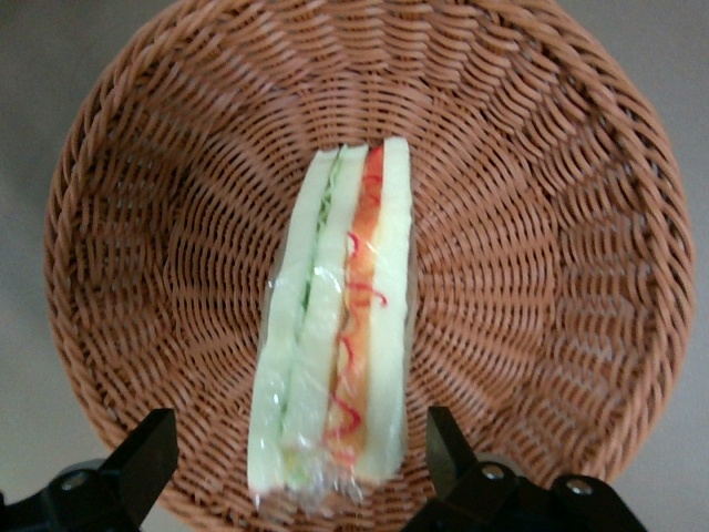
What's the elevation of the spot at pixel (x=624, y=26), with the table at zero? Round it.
0 inches
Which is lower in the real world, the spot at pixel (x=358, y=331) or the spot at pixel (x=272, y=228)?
the spot at pixel (x=272, y=228)
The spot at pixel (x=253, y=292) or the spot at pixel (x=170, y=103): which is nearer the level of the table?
the spot at pixel (x=253, y=292)
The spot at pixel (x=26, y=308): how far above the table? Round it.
0 inches
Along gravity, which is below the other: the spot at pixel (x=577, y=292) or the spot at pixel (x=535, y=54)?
the spot at pixel (x=577, y=292)
